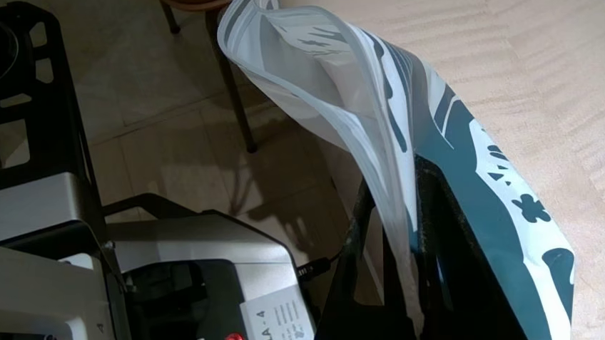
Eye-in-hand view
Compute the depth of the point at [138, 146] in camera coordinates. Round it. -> 46 inches
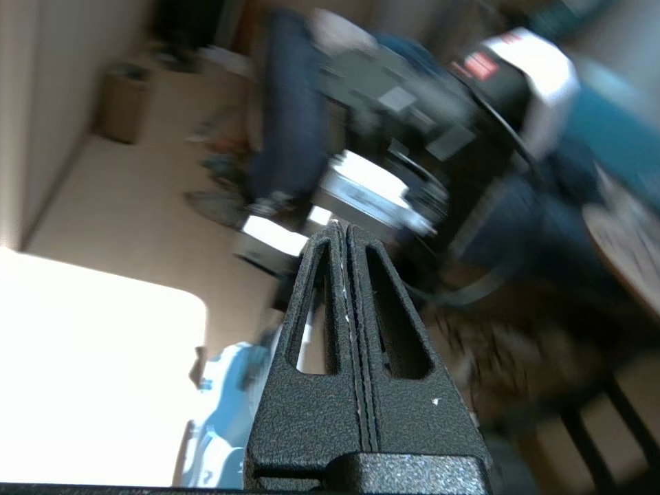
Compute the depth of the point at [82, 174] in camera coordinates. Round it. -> 63 inches
